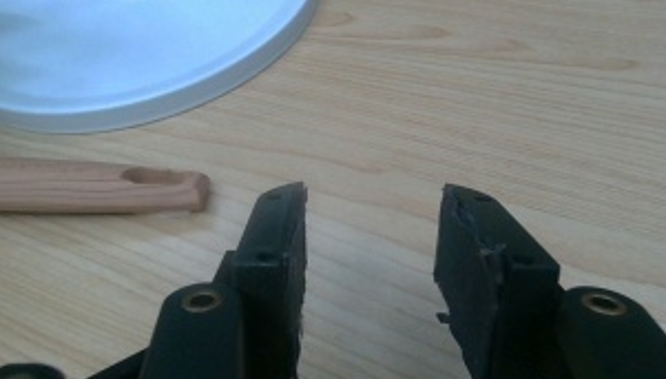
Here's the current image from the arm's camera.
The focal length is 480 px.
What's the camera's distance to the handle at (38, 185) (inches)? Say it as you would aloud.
seven inches
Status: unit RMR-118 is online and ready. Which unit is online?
RMR-118
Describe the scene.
Two black gripper fingers reach over a light wood-grain surface. A brown wooden handle with a slot near its end comes in from the left, and part of a round white object is at the top left.
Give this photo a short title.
Gripper Over a Tabletop
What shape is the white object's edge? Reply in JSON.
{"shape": "curved"}
